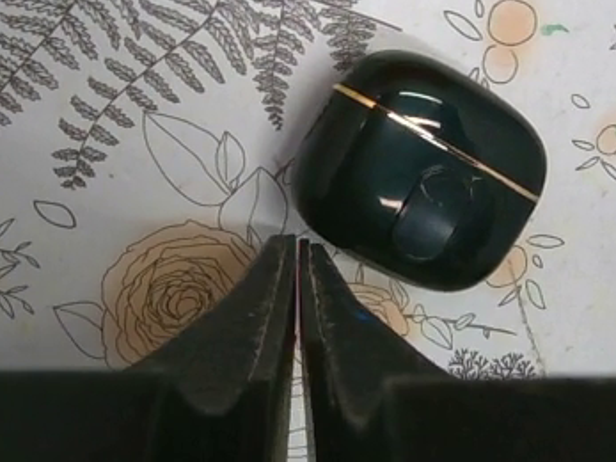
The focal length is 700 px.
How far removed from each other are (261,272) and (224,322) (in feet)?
0.076

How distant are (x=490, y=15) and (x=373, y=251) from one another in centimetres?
6.2

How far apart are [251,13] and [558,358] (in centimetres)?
12.5

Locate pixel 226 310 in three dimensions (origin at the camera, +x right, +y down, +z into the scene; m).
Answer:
(-0.012, 0.012, 0.105)

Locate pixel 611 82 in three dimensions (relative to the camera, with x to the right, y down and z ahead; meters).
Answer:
(0.076, -0.037, 0.171)

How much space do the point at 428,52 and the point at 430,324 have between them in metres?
0.068

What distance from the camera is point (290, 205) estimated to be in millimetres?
157

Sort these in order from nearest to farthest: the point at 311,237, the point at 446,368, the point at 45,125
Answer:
the point at 446,368 → the point at 45,125 → the point at 311,237

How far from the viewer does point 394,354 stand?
89mm

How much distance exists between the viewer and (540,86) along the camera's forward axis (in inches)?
6.53

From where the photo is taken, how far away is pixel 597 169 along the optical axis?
7.01 inches

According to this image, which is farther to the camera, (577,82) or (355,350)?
(577,82)

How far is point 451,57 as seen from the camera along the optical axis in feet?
0.515

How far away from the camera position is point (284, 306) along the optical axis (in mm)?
121

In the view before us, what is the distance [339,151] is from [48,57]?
0.060 m

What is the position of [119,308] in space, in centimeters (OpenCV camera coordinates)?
(-4.1, 1.7, 15.4)

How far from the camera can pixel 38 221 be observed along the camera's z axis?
143 millimetres

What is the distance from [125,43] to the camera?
0.136 metres

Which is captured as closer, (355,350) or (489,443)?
(489,443)

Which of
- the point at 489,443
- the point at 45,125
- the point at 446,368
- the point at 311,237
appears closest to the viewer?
the point at 489,443

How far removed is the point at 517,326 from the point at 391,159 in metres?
0.074

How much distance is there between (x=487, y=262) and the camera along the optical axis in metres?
0.155

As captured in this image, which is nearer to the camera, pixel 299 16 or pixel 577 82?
pixel 299 16
